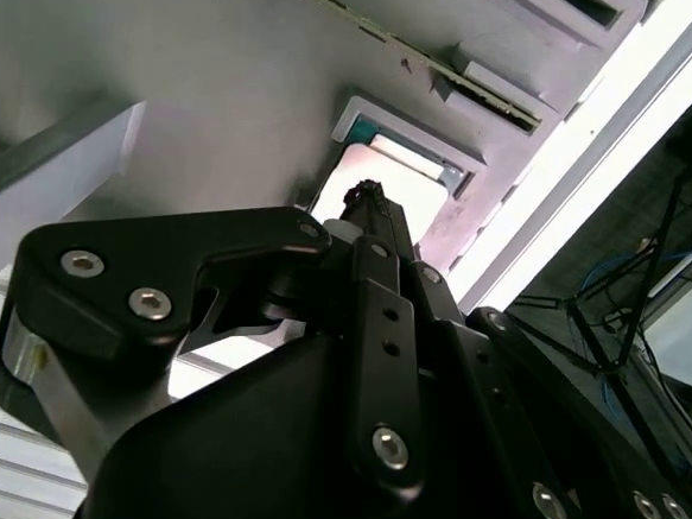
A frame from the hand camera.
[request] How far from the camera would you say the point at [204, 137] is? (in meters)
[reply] Approximately 0.182 meters.
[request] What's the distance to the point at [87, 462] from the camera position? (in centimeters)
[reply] Approximately 6.7 centimeters.
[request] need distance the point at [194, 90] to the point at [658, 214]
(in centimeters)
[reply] Approximately 124.3 centimeters.
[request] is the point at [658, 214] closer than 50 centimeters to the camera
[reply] No.
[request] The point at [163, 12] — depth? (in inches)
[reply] Approximately 6.2 inches.
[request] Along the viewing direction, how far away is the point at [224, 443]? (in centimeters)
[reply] Approximately 6.3 centimeters.
